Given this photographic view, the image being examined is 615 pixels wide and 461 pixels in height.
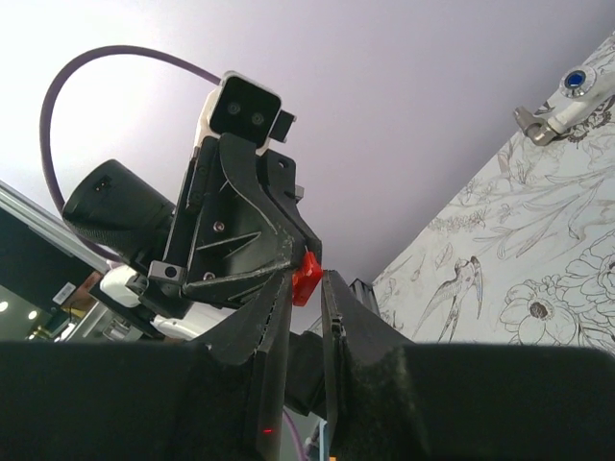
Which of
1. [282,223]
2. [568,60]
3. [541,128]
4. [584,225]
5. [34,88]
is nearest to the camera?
[282,223]

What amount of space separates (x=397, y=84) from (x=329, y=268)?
1.231 ft

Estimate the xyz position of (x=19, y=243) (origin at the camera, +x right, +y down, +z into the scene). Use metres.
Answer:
(-0.646, 0.024, 0.829)

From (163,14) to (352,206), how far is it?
0.455 metres

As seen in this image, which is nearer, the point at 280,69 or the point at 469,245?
the point at 469,245

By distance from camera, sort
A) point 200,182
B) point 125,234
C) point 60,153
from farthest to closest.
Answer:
point 60,153
point 125,234
point 200,182

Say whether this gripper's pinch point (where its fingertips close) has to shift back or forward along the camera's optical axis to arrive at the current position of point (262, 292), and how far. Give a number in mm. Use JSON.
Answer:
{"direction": "back", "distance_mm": 36}

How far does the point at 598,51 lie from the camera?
57.5 cm

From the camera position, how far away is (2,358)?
0.033 m

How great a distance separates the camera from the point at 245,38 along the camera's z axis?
2.004ft

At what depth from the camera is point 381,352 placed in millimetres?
70

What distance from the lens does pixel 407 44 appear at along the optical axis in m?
0.602

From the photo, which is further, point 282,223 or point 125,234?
point 125,234

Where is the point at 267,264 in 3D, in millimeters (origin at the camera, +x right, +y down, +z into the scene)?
(-19, 14, 163)

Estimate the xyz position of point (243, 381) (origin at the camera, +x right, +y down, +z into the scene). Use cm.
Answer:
(-0.9, 1.9, 4.8)

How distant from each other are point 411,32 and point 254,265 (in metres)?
0.567

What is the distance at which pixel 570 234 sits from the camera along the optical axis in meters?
0.402

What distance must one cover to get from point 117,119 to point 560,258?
709mm

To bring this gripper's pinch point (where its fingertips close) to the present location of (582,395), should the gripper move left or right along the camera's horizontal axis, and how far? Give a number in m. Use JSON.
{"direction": "right", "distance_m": 0.029}

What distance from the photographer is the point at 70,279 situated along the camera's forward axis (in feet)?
2.827

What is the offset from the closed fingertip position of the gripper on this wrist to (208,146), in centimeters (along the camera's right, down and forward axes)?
(-5.8, -7.2, 8.6)

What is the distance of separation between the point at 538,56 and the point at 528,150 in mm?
164

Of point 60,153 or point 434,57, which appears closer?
point 434,57

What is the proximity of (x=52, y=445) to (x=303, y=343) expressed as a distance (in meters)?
0.477

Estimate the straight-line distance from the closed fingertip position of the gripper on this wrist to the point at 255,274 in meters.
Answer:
0.026

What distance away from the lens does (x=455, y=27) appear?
0.588 metres

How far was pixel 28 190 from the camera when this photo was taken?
0.748 metres
